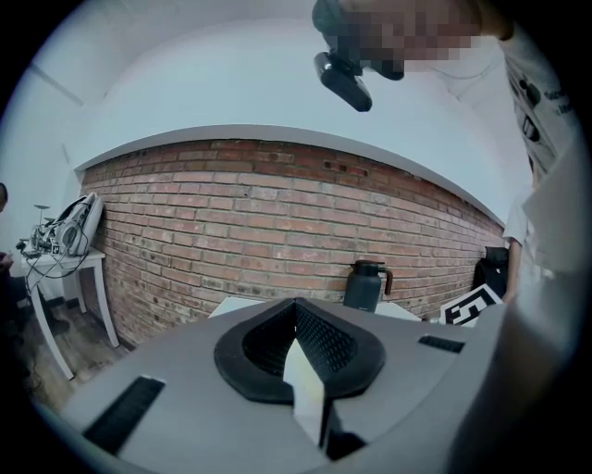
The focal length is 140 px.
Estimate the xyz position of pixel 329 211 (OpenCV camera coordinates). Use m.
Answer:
(0.145, -0.098, 0.581)

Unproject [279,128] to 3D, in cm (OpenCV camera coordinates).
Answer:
(-5.8, -39.1, 43.9)

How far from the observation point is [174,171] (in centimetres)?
52.7

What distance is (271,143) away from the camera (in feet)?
1.849

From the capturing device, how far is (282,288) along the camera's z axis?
1.827 feet

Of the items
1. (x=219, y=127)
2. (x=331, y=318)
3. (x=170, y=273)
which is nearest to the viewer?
(x=331, y=318)

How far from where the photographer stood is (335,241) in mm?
579

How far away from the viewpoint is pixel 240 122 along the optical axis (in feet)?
1.355

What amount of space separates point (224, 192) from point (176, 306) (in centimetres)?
60.6

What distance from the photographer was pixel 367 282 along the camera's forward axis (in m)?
0.462

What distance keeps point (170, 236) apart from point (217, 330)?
0.711 meters

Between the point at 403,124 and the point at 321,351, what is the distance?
0.862 m

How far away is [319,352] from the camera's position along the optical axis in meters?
0.075

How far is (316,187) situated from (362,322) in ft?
1.878

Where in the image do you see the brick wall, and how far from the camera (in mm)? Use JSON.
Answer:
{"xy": [277, 213], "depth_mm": 564}

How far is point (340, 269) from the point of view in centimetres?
57.7

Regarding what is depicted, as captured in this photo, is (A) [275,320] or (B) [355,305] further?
(B) [355,305]

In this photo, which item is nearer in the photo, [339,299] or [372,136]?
[372,136]
